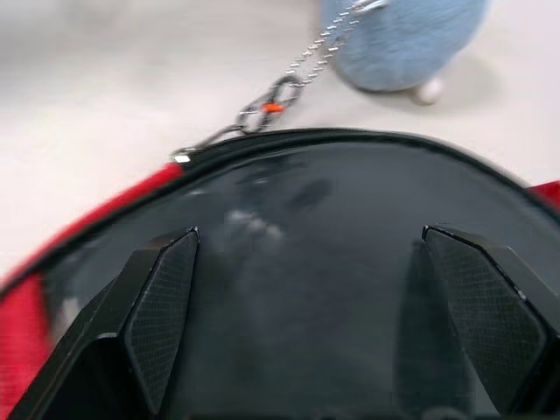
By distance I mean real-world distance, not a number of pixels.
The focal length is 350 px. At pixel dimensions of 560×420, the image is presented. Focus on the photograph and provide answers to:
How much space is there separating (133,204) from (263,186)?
41 mm

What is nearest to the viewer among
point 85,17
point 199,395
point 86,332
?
point 86,332

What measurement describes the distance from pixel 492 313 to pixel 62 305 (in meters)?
0.100

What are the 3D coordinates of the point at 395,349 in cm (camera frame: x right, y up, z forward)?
(3.2, -3.8, 9.1)

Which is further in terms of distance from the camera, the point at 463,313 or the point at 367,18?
the point at 367,18

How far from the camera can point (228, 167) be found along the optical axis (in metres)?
0.119

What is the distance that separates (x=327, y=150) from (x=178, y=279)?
72 millimetres

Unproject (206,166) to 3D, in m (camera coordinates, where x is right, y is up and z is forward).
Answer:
(-0.022, 0.013, 0.115)

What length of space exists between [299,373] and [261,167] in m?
0.065

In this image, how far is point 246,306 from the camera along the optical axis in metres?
0.096

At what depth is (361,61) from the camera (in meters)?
0.167

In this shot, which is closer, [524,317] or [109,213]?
[524,317]

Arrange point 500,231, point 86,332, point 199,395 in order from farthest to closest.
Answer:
point 500,231, point 199,395, point 86,332

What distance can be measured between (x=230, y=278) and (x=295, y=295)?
19mm

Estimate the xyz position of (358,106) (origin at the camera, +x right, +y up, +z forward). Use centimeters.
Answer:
(4.0, 4.8, 16.6)

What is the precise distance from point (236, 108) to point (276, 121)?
0.018 m

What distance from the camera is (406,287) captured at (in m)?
0.101

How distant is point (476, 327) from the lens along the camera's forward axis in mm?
77

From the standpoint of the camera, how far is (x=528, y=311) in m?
0.062

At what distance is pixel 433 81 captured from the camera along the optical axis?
172 millimetres

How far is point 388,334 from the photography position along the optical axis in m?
0.093

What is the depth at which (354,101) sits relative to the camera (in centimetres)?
16.6

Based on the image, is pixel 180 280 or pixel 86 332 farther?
pixel 180 280
